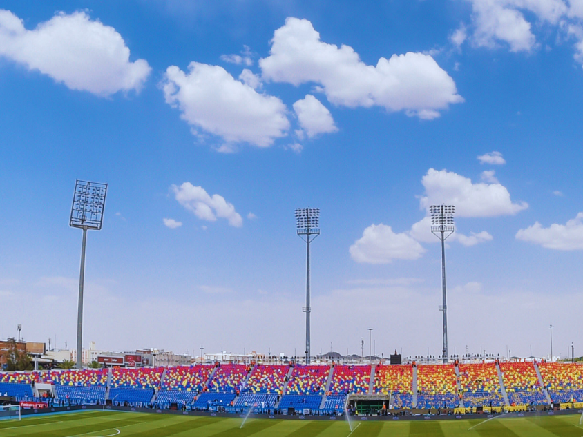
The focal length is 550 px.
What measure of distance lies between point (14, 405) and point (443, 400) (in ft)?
140

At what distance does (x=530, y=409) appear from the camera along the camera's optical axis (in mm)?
50219

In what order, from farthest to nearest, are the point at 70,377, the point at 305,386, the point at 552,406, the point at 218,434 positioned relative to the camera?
the point at 70,377, the point at 305,386, the point at 552,406, the point at 218,434

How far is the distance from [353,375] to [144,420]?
953 inches

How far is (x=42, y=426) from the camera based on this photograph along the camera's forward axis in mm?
46893

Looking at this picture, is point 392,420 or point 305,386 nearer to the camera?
point 392,420

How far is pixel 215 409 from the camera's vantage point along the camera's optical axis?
56.9 m

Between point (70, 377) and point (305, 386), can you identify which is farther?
point (70, 377)

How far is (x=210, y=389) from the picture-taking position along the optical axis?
66130 millimetres

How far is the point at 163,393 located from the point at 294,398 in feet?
53.1

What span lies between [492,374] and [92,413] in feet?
142

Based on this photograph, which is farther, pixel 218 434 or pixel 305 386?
pixel 305 386

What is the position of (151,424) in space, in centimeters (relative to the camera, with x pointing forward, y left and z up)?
(4750, 1109, -1732)

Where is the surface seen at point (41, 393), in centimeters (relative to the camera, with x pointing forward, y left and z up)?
(6983, 2823, -2094)

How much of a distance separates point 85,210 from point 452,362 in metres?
51.8

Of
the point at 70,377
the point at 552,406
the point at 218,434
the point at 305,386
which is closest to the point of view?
the point at 218,434

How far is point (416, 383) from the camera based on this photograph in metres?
61.2

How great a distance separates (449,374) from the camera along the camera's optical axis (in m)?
62.6

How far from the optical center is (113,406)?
208 feet

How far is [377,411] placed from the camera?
2132 inches

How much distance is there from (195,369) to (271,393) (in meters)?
15.2

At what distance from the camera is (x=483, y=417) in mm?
47350

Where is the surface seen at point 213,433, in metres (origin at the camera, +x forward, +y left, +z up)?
(42.09, 5.47, -16.32)
